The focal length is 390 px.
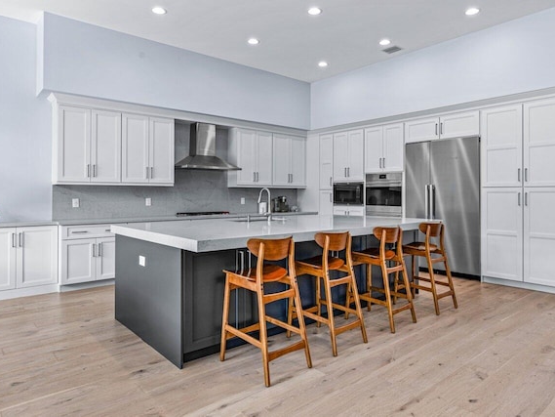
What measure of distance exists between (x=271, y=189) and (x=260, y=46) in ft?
8.96

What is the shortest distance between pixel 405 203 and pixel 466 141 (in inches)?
48.3

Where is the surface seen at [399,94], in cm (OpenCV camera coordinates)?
(178, -167, 569)

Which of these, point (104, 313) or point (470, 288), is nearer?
point (104, 313)

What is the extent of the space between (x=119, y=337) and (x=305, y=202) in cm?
489

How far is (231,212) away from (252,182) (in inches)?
25.3

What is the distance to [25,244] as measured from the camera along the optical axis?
4.39 meters

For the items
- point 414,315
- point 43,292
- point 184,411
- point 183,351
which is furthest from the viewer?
point 43,292

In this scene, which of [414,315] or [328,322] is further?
[414,315]

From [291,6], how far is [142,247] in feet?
9.64

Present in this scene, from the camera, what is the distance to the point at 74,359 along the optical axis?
8.82 feet

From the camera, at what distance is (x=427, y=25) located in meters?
4.63

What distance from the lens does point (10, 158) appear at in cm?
473

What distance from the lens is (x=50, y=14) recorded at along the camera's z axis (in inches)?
175

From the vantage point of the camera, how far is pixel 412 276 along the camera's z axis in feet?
14.2

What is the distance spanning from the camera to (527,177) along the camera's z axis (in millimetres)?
4550

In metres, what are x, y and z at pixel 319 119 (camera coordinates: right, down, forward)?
(0.75, -1.59, 6.99)

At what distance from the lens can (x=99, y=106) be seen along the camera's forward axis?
4.94 m

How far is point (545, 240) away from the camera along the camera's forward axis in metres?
4.44

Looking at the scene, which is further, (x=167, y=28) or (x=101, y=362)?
(x=167, y=28)

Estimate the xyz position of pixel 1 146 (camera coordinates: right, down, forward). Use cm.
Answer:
(-326, -73, 468)

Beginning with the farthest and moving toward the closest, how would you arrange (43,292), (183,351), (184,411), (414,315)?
1. (43,292)
2. (414,315)
3. (183,351)
4. (184,411)

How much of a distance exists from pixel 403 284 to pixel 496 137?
2.25m
